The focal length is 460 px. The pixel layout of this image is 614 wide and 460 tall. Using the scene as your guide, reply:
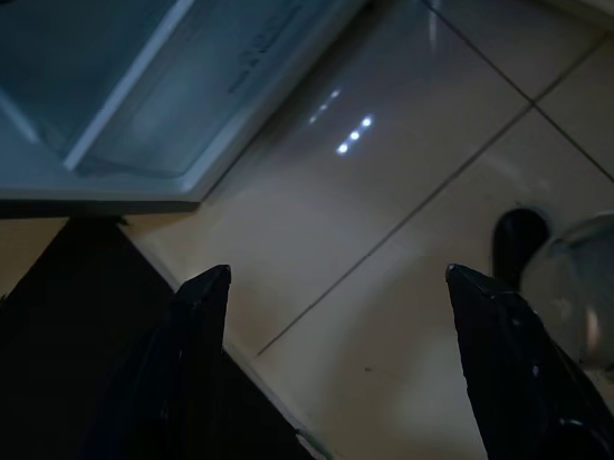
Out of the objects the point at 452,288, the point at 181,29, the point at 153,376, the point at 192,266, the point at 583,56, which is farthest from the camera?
the point at 192,266

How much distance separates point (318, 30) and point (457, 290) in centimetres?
49.2

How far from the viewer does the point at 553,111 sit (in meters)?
0.546

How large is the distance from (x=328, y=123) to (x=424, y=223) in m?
0.183

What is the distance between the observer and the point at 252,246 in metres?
0.652

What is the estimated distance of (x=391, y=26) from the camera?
1.898ft

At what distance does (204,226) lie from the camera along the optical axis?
2.180ft

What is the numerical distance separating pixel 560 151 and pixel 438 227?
0.557 ft

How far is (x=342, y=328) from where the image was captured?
629mm

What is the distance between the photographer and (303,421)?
643 mm

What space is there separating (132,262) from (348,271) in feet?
1.067

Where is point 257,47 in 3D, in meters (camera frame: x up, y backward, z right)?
(0.194, -0.490, -0.053)

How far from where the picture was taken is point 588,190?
0.539m

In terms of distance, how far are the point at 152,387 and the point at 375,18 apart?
23.61 inches

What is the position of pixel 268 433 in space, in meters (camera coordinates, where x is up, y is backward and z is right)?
(-0.293, -0.655, -0.055)

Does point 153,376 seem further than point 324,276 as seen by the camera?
No

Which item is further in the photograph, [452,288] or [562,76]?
[562,76]

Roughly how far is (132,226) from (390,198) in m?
0.381

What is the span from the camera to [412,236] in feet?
1.971

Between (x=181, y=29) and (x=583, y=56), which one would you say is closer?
(x=181, y=29)

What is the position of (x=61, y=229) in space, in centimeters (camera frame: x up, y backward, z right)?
(0.1, -71.4, -37.9)

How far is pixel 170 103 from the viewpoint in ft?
1.454

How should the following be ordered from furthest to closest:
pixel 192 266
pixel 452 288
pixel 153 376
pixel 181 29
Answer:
pixel 192 266
pixel 181 29
pixel 452 288
pixel 153 376
